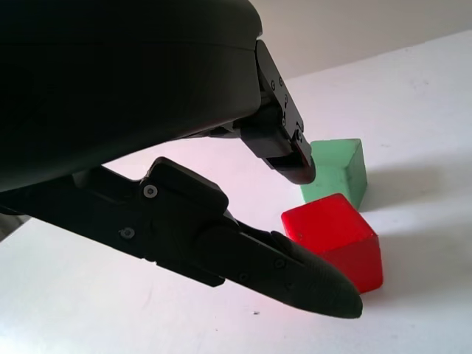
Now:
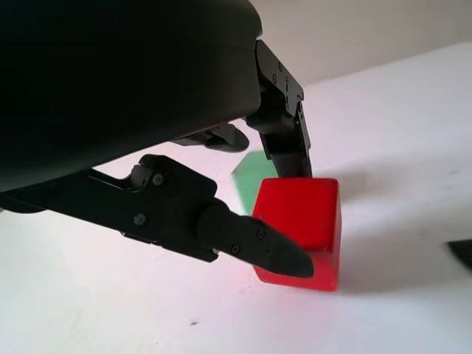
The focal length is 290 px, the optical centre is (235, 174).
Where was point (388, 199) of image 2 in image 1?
[458, 211]
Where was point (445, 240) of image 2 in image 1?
out of view
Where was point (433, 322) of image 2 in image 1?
out of view
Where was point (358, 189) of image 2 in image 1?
[423, 195]
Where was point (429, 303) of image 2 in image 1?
out of view
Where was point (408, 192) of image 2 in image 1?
out of view
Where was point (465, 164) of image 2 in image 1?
out of view
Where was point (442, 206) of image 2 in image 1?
out of view
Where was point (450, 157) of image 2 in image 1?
out of view
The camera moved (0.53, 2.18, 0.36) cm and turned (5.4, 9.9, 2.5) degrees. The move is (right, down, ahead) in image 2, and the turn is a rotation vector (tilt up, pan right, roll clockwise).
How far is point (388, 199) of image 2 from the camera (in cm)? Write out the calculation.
In image 1: (458, 211)
Lens distortion: small
With the camera's turn undone = (458, 211) rotated by (-5.4, -9.9, -2.5) degrees = (391, 226)
Parallax in y = 226 - 199 = 27 px
Pixels from centre = 226 - 174 = 52 px
Depth = (focal length * move down - pixels from centre * move ahead) / parallax = (290 * 2.18 - 52 * 0.36) / 27 = (632.2 - 18.72) / 27 = 613.48 / 27 = 22.7 cm
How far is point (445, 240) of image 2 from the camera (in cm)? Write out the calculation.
In image 1: out of view, so can't triangulate
Depth by eye ≈ 18.3 cm
